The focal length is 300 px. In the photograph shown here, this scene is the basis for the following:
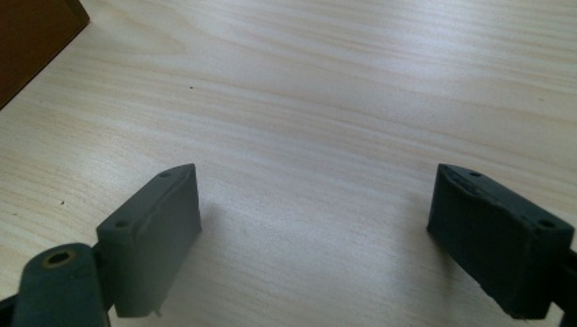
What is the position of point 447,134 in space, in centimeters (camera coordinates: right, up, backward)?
(6.7, 1.2, -12.4)

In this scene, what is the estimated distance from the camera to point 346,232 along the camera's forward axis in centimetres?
10.4

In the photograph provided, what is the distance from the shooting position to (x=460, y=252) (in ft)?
0.257

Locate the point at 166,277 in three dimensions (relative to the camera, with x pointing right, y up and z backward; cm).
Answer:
(-3.0, -2.8, -7.2)

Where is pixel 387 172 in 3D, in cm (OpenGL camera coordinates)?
(3.9, -0.4, -11.5)

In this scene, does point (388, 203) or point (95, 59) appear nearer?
point (388, 203)

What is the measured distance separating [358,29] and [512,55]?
0.077m

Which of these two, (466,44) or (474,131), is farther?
(466,44)

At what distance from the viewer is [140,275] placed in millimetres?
62

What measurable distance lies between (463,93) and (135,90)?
150 millimetres

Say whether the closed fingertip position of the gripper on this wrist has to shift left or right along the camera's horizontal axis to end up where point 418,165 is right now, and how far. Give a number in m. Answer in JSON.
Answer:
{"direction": "right", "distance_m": 0.043}

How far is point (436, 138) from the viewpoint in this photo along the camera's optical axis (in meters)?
0.123

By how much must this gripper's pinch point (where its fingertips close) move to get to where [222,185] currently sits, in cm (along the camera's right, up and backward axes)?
(-3.4, -0.2, 0.0)

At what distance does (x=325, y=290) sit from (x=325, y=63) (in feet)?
0.335

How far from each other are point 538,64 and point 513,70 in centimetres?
1.3

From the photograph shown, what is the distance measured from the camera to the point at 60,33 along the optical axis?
0.470ft

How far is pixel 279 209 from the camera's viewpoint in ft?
0.355

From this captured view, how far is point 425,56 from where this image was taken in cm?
14.6

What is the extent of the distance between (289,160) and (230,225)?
34mm

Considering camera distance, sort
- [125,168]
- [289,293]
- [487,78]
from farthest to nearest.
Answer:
[487,78], [125,168], [289,293]

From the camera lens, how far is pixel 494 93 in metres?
0.134

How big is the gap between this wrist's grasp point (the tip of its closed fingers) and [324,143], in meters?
0.018

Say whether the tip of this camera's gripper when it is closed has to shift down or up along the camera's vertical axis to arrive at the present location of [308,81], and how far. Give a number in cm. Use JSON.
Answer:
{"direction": "up", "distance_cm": 4.5}

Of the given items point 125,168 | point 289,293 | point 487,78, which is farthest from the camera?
point 487,78

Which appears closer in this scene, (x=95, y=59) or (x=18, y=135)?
(x=18, y=135)

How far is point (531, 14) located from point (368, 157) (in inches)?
5.31

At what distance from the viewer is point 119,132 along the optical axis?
12.4 cm
